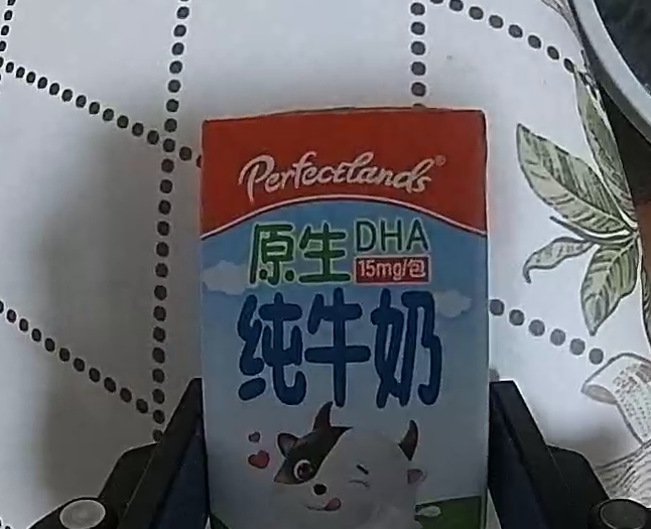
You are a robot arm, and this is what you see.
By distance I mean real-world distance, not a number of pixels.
Q1. Distance, pixel (632, 26) to pixel (51, 425)? No need to be exact.
A1. Just about 52 cm.

Q2. Distance, pixel (514, 300) to pixel (114, 177)? No need to be exact.
A2. Just about 9 cm.

Q3. Distance, pixel (225, 491) to pixel (361, 263)? No need to be exact.
A3. Just about 4 cm.

Q4. Which one is less deep in the scene, pixel (361, 263) or pixel (51, 425)?
A4. Pixel (361, 263) is closer.

Q5. distance from camera to pixel (39, 162)? No need to be exact.
A5. 14 cm or so.

Q6. From the camera, how far is pixel (632, 26)? No need to be exact.
A6. Its depth is about 46 cm.

